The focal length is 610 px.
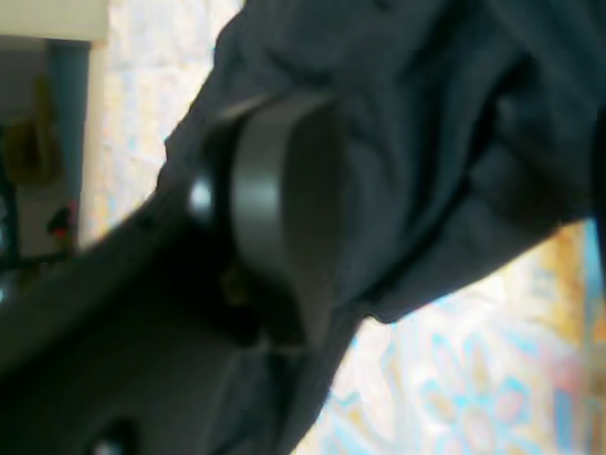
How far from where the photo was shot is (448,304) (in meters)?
0.214

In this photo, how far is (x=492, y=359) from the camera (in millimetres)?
200

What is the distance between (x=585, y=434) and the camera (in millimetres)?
166

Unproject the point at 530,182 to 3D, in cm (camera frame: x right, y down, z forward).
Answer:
(5.8, -1.1, 14.7)

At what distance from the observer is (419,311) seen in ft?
0.775

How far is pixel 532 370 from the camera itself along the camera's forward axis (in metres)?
0.183

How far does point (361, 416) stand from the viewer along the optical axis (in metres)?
0.290

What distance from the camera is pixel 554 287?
0.539 feet

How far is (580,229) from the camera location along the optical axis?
0.469ft

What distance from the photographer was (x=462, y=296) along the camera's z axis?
0.200m

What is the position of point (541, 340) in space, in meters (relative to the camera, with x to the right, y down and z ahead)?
(0.072, 0.035, 0.178)
